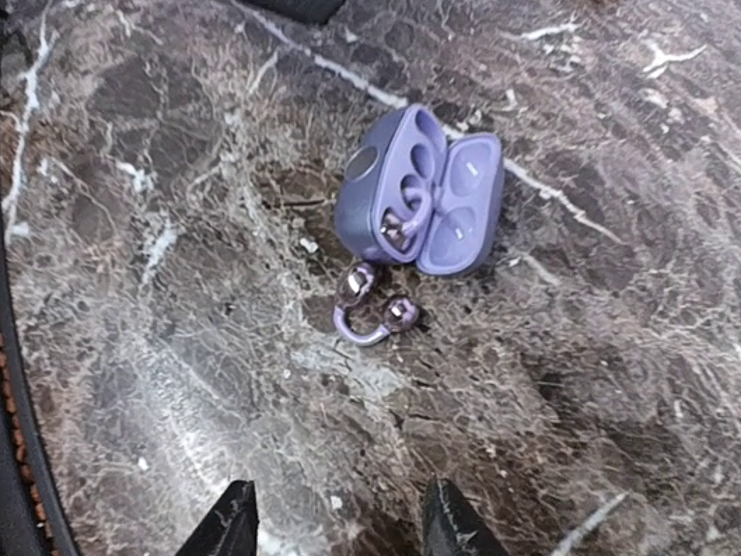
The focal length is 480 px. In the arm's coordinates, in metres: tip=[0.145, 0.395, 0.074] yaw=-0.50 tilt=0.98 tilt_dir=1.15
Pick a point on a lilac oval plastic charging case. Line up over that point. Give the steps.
Lilac oval plastic charging case: at (387, 174)
Going straight down, the gripper lands at: (360, 506)
Offset right in the image ≈ 0.014 m
Offset up in the image ≈ 0.101 m
Image right, in the arm's axes = (cos(yaw), sin(yaw)) = (cos(-0.50), sin(-0.50)) = (0.878, -0.479)
Image up, in the arm's axes = (-sin(yaw), cos(yaw)) = (0.479, 0.878)
Move = offset right · image right + offset up · image up = 0.014 · (0.878, -0.479) + 0.101 · (0.479, 0.878) = (0.061, 0.082) m
New position = tip + move = (0.145, 0.395) + (0.061, 0.082) = (0.206, 0.477) m
Distance to move = √(0.061² + 0.082²) = 0.102 m
Lined up to begin with (within 0.02 m)? 0.102 ≥ 0.02, so no
